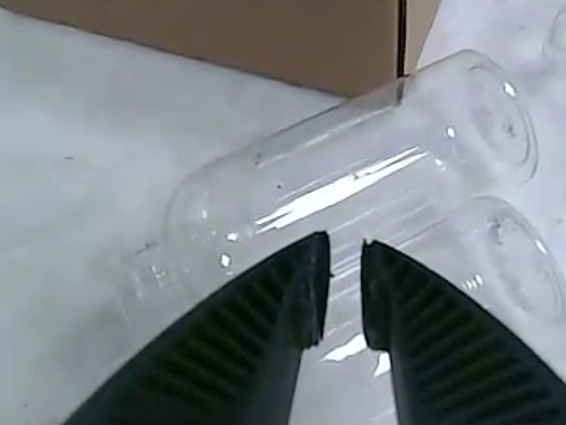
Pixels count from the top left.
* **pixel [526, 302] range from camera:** 193 millimeters
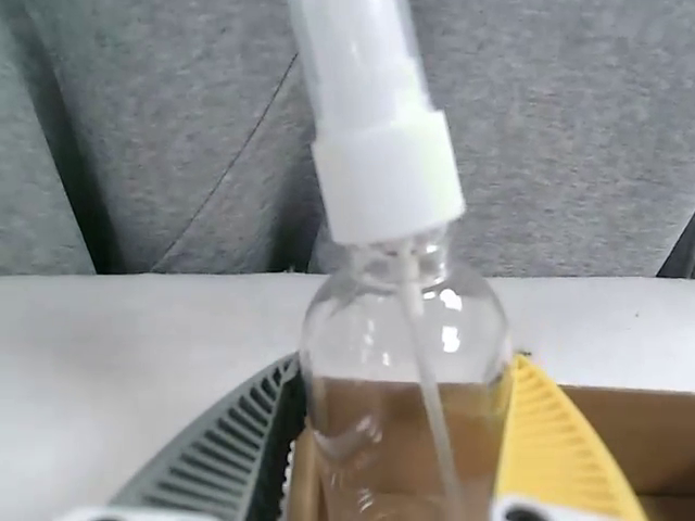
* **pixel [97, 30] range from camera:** 215 millimeters
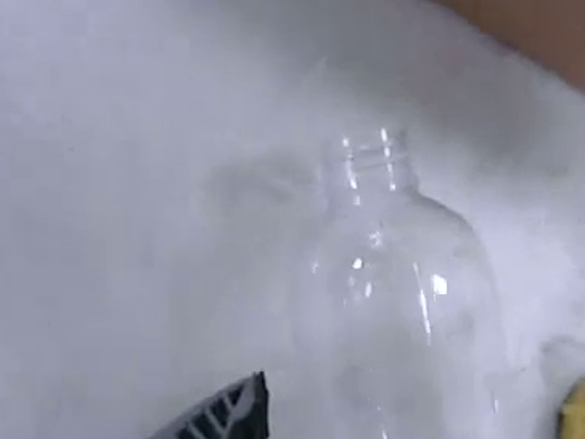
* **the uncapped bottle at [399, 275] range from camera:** 173 millimeters
